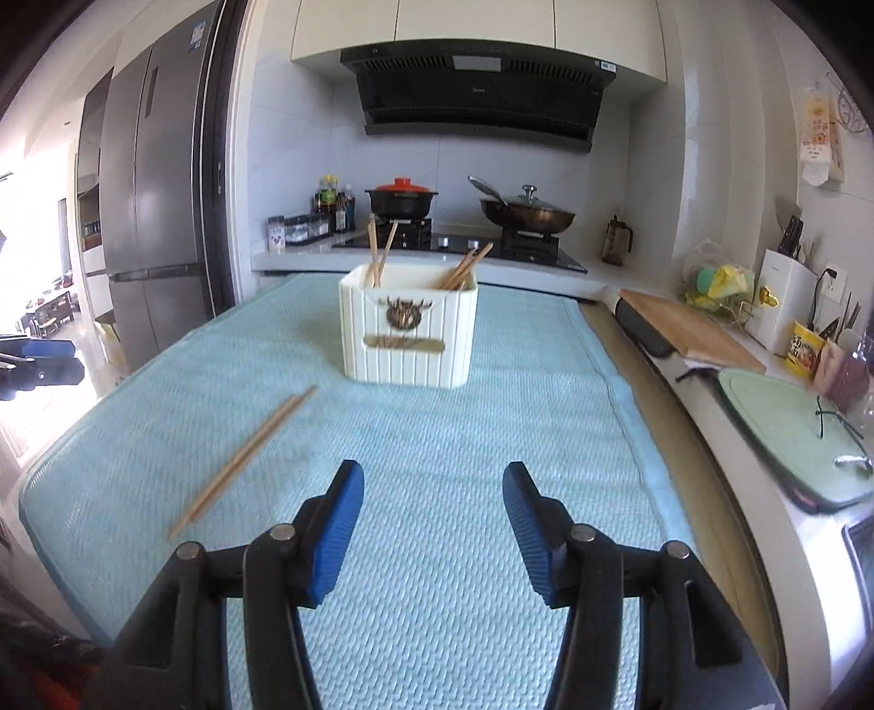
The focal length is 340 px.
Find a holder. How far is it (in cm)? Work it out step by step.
Location: (408, 328)
Edges: (341, 321), (473, 328)
Size in pixels = √((473 − 341)² + (328 − 321)²) = 132 px
Actual size ≈ 15.6 cm
Distance from the camera = focal length × actual size / size in pixels = 340 × 15.6 / 132 = 40.2 cm
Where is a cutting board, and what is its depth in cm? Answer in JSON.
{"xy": [694, 331], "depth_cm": 46.1}
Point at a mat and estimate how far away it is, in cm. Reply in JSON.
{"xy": [519, 437], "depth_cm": 34.9}
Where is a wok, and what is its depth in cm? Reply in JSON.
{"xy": [527, 213], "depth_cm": 87.4}
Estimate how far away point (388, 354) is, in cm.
39.9
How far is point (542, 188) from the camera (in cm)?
114.3
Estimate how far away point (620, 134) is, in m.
0.94
